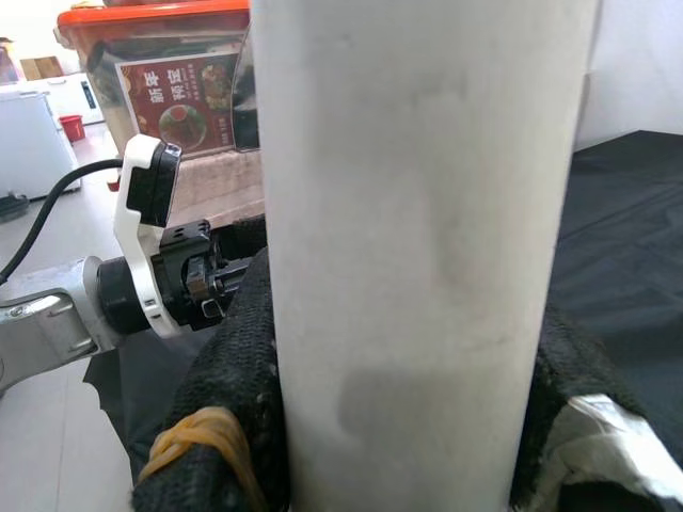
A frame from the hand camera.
distance from camera to point (123, 275)? [centimetres]
=> 23.4
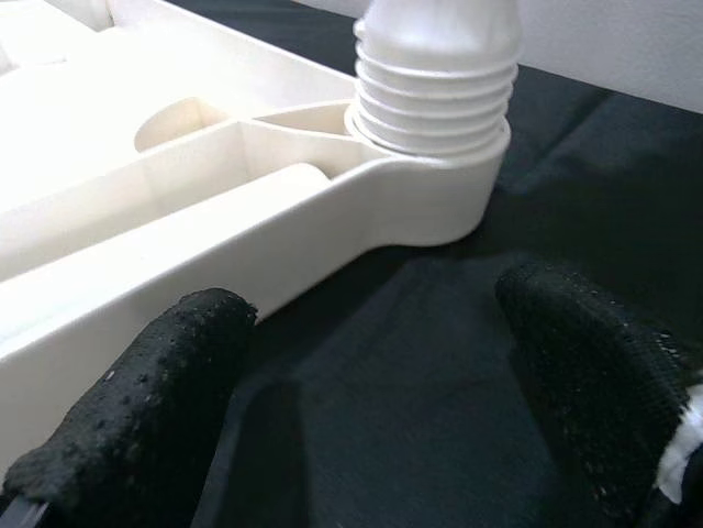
distance from camera to point (230, 464)? [centimetres]
=> 10.5
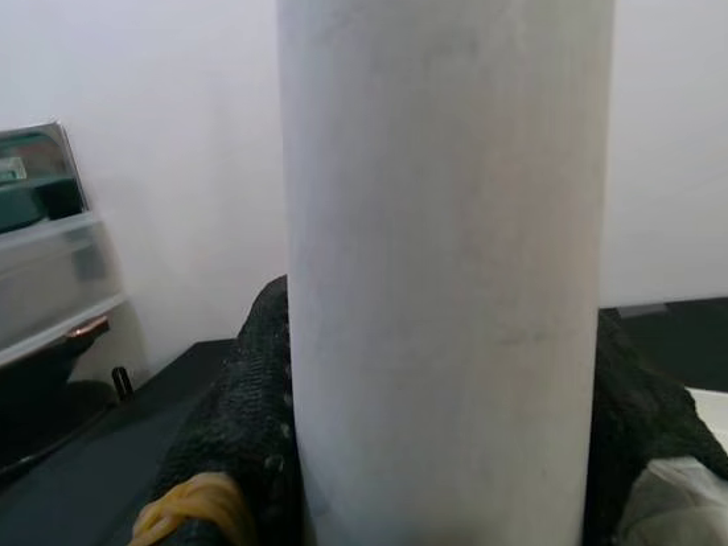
distance from camera to point (184, 304)? [centimetres]
=> 86.2
